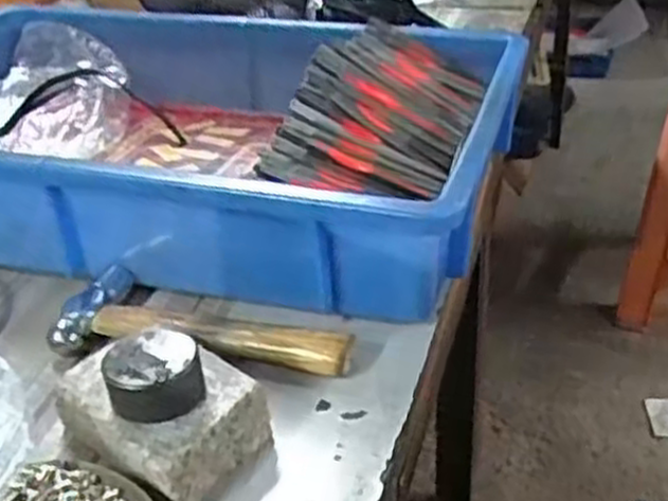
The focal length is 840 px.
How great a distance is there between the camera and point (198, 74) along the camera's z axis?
27.52 inches

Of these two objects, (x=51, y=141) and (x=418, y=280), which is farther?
(x=51, y=141)

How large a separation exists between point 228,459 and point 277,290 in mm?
119

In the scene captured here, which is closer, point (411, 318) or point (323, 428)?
point (323, 428)

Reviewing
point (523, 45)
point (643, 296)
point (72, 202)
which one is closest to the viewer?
point (72, 202)

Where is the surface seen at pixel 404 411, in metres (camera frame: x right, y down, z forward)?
(0.033, 0.075, 0.381)

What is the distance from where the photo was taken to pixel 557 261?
1.710m

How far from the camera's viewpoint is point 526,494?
117.7 centimetres

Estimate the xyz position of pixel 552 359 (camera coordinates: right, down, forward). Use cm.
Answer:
(38.7, 19.4, 143.9)

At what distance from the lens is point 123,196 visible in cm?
43.6

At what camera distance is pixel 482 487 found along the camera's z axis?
1.194m

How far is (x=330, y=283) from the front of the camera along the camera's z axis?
43.4 cm

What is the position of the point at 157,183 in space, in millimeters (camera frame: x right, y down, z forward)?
(-85, -32, 423)

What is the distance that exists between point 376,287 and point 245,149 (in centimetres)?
24.8

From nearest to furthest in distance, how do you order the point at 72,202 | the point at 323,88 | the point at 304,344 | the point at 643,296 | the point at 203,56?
the point at 304,344 < the point at 72,202 < the point at 323,88 < the point at 203,56 < the point at 643,296

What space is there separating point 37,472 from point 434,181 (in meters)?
0.267

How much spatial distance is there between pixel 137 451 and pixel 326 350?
0.105 m

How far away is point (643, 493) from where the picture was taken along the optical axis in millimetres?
1183

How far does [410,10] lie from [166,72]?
0.301 meters

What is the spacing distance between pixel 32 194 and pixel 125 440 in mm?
175

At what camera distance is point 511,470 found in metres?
1.223

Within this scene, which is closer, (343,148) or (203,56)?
(343,148)

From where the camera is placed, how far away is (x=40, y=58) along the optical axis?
72.7 cm
